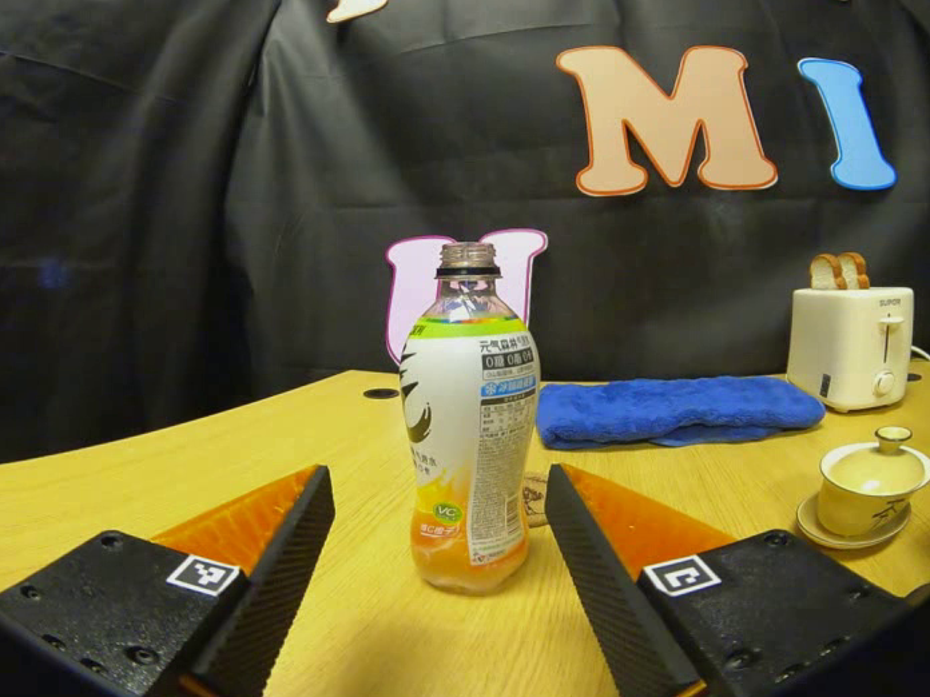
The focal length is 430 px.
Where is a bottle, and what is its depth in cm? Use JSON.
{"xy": [471, 355], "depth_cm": 16.5}
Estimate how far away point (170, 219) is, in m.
0.717
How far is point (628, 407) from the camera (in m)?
0.407
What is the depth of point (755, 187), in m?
0.544
